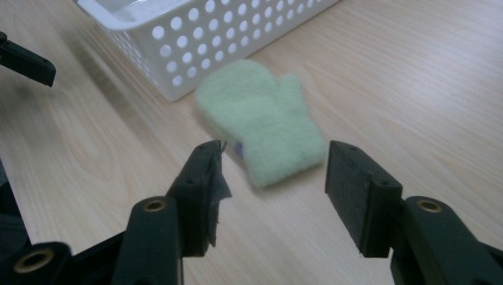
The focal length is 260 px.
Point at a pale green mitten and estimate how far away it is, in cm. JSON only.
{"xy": [252, 103], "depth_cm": 20.8}
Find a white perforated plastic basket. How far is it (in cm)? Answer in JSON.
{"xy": [180, 37], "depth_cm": 19.5}
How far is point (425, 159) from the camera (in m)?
0.189
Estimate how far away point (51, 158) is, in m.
0.216
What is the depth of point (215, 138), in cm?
21.5
